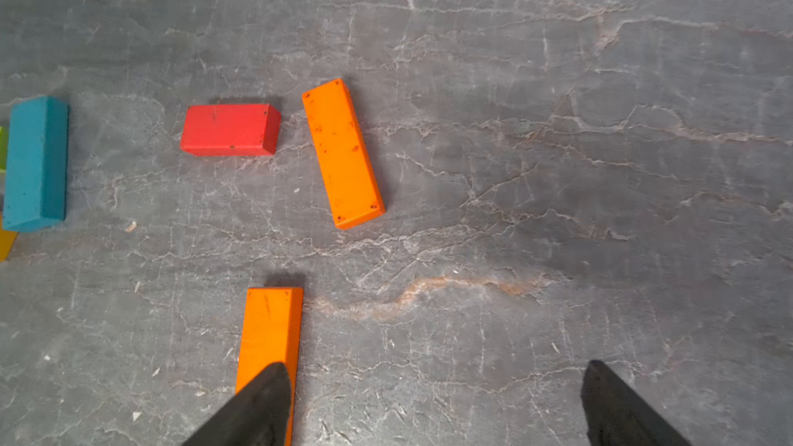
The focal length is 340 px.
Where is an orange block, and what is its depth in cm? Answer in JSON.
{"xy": [355, 199], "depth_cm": 21.1}
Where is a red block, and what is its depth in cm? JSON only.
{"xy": [222, 129], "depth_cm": 23.4}
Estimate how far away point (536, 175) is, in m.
0.216
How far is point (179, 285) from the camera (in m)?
0.227
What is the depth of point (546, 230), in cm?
20.8
